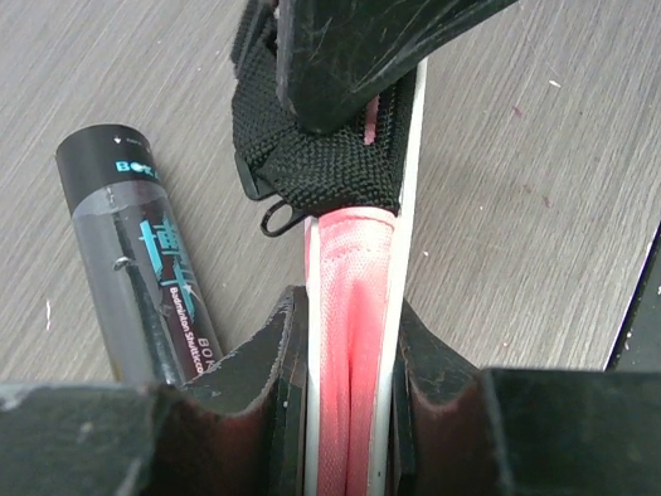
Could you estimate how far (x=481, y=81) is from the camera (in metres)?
0.365

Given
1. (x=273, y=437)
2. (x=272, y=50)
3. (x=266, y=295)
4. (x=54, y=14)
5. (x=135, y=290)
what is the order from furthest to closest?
1. (x=54, y=14)
2. (x=266, y=295)
3. (x=135, y=290)
4. (x=272, y=50)
5. (x=273, y=437)

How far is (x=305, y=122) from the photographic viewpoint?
0.096 m

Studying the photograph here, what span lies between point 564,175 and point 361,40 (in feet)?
0.943

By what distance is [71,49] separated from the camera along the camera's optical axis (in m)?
0.481

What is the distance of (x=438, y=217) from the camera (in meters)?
0.339

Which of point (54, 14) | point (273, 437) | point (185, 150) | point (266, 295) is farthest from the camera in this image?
point (54, 14)

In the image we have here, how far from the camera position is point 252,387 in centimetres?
8.0

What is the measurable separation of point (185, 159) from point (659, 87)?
35.8 cm

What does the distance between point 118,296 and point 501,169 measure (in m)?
0.264

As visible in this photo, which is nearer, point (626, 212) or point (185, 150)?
point (626, 212)

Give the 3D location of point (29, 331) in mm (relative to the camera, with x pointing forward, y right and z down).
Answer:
(391, -231, 64)

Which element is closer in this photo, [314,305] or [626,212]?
[314,305]

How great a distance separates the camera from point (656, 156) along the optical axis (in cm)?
31.5

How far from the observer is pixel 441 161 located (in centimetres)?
35.2

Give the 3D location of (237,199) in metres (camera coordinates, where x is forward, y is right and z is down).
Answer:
(0.383, -0.071, -0.037)

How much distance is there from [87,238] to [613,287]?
33.7 centimetres

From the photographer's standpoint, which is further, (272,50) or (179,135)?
(179,135)

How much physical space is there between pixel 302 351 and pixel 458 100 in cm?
31.0

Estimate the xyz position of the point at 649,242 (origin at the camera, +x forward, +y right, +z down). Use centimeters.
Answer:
(30.0, 20.2, -0.4)

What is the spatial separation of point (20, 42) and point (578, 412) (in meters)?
0.608

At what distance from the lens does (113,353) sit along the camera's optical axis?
303mm

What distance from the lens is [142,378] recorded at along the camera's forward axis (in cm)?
28.8
